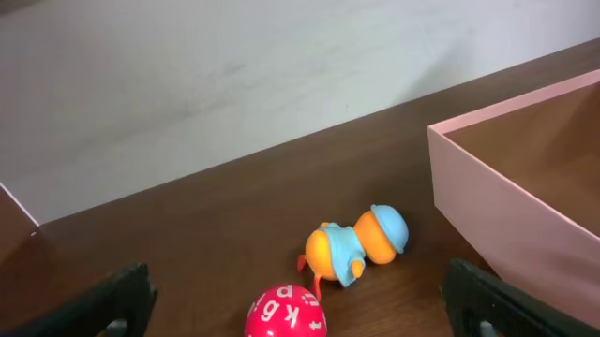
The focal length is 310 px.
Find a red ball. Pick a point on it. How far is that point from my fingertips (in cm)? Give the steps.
Where the fingertips would meet: at (298, 276), depth ≈ 9.5 cm
Red ball: at (286, 315), depth ≈ 21.2 cm
Forward = object depth − fingertip depth = 21.2 − 9.5 = 11.7 cm
Right of the fingertips ≈ -1.0 cm
Down from the fingertips ≈ 6.8 cm
Straight-line distance = √(forward² + right² + down²) = √(11.7² + (-1.0)² + 6.8²) = 13.6 cm
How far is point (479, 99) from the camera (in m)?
0.529
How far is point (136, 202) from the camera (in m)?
0.598
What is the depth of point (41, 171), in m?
0.599
